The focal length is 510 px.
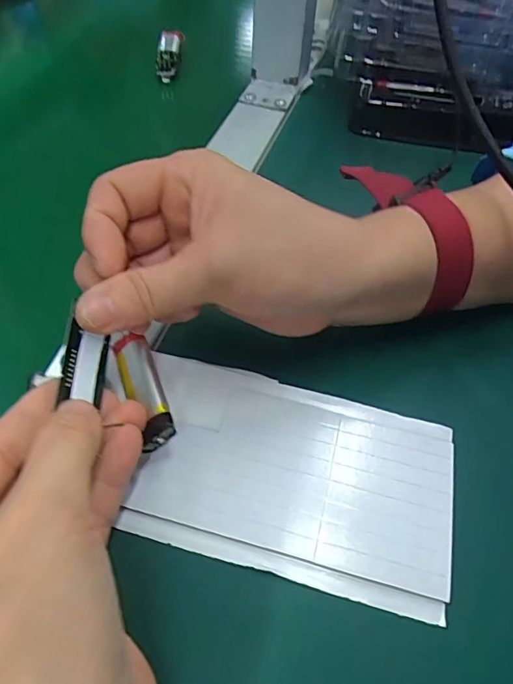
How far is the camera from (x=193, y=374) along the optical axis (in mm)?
236

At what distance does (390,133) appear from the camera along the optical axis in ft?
1.21

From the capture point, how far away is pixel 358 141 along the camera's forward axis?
1.243 ft

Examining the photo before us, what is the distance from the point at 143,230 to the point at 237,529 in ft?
0.41

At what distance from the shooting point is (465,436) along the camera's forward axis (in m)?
0.22

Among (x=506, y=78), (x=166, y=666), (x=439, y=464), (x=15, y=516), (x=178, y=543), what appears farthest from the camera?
(x=506, y=78)

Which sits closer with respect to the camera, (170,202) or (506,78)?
(170,202)

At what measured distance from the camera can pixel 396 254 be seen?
0.20 metres

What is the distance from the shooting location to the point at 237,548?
7.40 inches

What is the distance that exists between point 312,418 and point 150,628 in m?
0.10

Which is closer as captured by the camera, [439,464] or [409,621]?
[409,621]

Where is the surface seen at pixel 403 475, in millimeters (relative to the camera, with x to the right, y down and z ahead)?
(60, 55, 207)

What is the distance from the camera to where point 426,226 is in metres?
0.21

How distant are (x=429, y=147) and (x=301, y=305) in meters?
0.24

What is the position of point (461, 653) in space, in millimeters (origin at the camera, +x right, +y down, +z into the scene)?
(70, 107, 174)

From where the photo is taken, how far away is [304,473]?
0.672 ft

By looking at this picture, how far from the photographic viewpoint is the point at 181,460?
0.21 meters

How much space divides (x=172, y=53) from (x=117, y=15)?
1.24 meters

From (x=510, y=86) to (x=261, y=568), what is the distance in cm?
36.7

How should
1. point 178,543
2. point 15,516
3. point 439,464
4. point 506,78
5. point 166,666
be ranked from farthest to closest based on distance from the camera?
point 506,78 > point 439,464 > point 178,543 > point 166,666 > point 15,516

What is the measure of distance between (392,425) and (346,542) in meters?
0.06

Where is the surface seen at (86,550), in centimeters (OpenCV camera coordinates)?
(-4.2, 5.2, 12.7)
